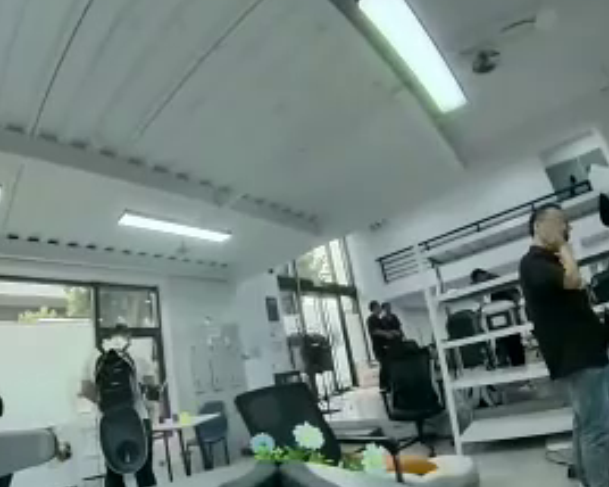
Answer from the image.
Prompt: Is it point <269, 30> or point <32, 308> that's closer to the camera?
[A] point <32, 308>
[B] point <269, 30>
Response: [B] point <269, 30>

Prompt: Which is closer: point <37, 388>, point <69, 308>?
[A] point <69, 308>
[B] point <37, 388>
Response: [B] point <37, 388>

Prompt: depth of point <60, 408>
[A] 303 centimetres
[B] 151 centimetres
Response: [A] 303 centimetres

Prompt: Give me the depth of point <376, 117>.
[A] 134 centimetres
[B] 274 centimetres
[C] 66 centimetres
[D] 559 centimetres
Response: [B] 274 centimetres

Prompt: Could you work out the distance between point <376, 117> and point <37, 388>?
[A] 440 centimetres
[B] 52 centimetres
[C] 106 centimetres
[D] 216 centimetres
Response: [A] 440 centimetres

